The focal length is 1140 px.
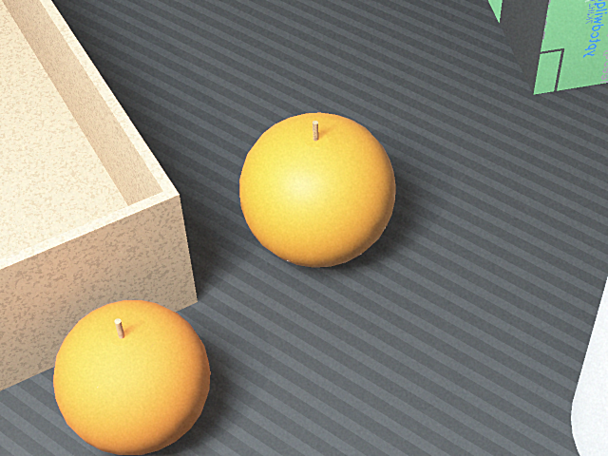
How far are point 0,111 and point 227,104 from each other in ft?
0.402

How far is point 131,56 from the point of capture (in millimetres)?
646

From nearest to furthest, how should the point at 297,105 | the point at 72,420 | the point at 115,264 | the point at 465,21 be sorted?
the point at 72,420 < the point at 115,264 < the point at 297,105 < the point at 465,21

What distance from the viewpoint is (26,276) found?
0.463m

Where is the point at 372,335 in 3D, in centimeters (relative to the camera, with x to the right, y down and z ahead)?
(3.1, 4.9, 51.7)

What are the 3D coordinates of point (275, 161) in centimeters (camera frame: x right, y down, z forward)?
(-1.2, -3.0, 50.4)

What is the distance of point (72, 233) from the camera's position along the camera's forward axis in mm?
464

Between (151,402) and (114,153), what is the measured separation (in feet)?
0.487

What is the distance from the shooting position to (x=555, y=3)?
56.9cm

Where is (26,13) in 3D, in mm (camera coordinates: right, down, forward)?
(-150, -116, 616)

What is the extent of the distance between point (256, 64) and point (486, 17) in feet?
0.449

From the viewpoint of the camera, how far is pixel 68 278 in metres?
0.477

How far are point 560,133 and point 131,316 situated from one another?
261 mm

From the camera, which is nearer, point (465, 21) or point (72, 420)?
point (72, 420)

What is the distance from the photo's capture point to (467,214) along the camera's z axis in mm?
563

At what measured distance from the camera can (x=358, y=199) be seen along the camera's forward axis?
50.0 cm

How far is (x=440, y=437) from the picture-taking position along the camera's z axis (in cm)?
48.3

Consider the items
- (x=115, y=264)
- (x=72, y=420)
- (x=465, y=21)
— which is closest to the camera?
(x=72, y=420)

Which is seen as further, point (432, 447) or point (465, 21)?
point (465, 21)

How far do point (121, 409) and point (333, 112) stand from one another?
233 millimetres

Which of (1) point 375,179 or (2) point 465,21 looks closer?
(1) point 375,179

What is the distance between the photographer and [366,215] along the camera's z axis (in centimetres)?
50.4

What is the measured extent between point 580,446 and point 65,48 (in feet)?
0.988
